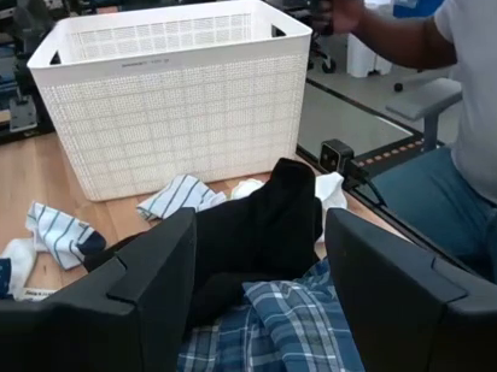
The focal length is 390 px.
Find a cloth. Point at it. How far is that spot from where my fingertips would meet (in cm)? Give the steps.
Where the fingertips would meet: pixel (264, 227), depth ≈ 11.0 cm
Cloth: pixel (185, 193), depth ≈ 54.6 cm
Ahead = object depth - fingertip depth = 54.6 - 11.0 = 43.6 cm
Right of the fingertips ≈ -7.0 cm
Down from the fingertips ≈ 2.9 cm
Distance = sqrt(ahead^2 + right^2 + down^2) = sqrt(43.6^2 + (-7.0)^2 + 2.9^2) = 44.3 cm
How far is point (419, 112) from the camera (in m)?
0.801
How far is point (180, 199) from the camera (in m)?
0.540
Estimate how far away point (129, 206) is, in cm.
57.2
